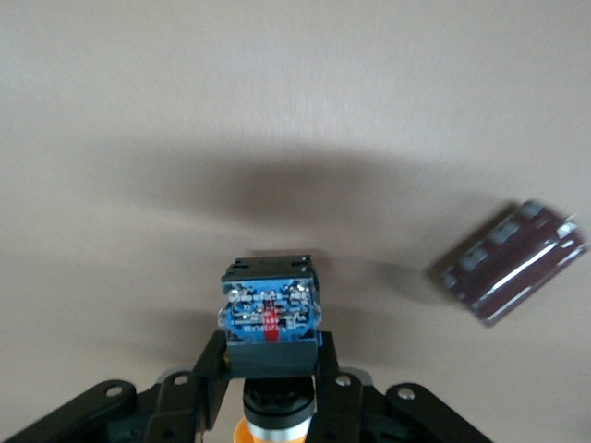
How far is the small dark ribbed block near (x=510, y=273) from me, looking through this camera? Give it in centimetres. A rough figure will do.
approx. 14 cm

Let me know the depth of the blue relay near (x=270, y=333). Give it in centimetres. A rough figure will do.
approx. 14 cm

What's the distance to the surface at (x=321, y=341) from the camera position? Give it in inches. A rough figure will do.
approx. 6 in

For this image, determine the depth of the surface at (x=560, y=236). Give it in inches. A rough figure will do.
approx. 5 in

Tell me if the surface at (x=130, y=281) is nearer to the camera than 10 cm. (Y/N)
N

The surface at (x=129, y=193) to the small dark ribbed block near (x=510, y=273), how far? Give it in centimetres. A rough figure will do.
approx. 17 cm

